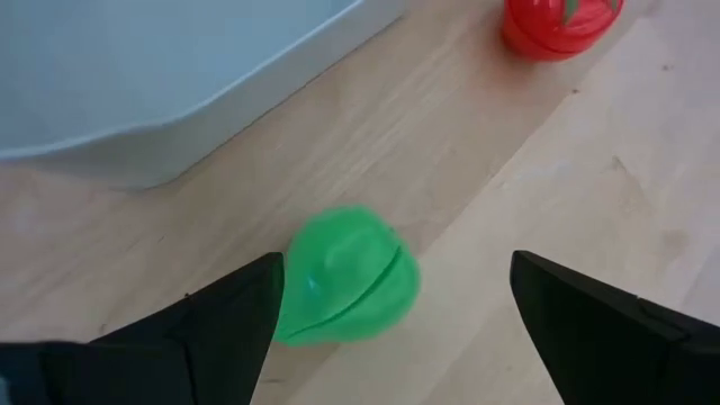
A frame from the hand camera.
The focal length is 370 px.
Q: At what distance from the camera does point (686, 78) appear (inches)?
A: 10.3 in from the camera.
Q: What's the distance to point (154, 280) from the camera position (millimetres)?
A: The depth is 140 mm.
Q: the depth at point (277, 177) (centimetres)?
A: Point (277, 177) sits about 16.0 cm away.
